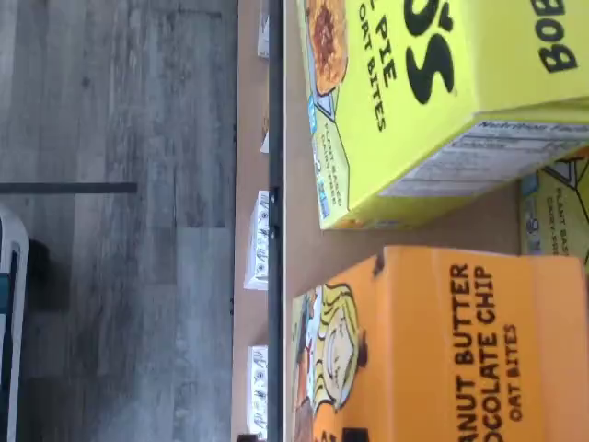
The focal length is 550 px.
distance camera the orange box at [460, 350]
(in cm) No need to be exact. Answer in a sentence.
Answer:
Seen from the camera, the orange box at [460, 350] lies at a depth of 12 cm.
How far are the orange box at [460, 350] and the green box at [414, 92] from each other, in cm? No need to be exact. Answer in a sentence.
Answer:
The estimated distance from the green box at [414, 92] to the orange box at [460, 350] is 8 cm.
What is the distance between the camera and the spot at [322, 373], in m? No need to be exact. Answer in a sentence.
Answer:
The spot at [322, 373] is at a depth of 0.18 m.
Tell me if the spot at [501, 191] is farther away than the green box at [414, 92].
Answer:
Yes
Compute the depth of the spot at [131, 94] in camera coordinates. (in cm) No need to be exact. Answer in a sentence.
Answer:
The spot at [131, 94] lies at roughly 101 cm from the camera.
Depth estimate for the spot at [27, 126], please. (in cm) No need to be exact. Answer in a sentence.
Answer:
In camera coordinates, the spot at [27, 126] has a depth of 98 cm.
